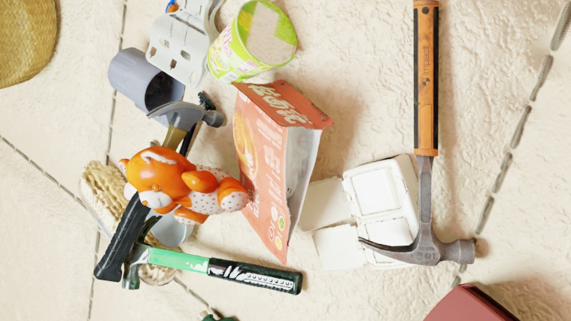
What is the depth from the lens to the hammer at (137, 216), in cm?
109.4
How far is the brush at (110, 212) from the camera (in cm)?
125.3
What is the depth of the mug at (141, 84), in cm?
114.6
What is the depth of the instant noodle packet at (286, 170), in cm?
96.1
